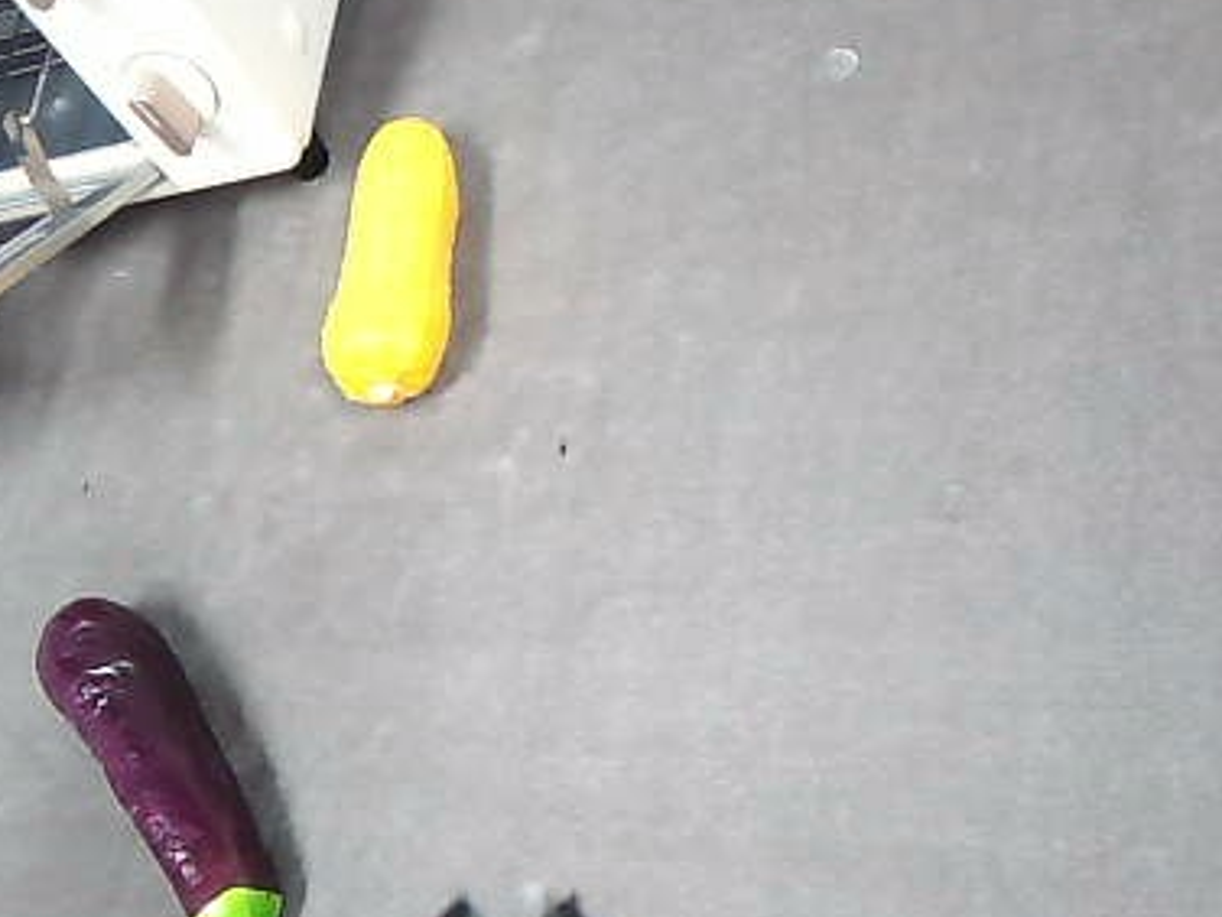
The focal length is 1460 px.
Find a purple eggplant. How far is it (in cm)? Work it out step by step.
Position in the image: (112, 671)
Endpoints: (130, 820), (226, 759)
Apparent size = √((226 - 130)² + (820 - 759)²) = 114 px
True size ≈ 3.8 cm
Depth = focal length · true size / apparent size = 1460 · 3.8 / 114 = 48.7 cm
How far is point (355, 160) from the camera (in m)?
0.635
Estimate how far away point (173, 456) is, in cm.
60.3
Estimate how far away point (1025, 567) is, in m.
0.445
